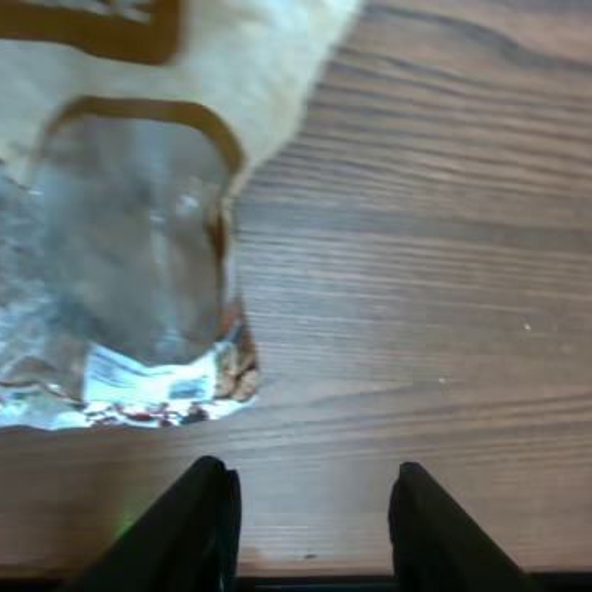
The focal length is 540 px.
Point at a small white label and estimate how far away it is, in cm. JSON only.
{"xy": [122, 380], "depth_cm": 19.3}
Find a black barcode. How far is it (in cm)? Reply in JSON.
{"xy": [185, 388], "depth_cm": 20.5}
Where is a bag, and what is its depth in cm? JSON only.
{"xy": [89, 115], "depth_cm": 13.2}
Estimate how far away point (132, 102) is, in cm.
12.8
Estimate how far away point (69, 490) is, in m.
0.296
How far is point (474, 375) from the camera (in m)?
0.259
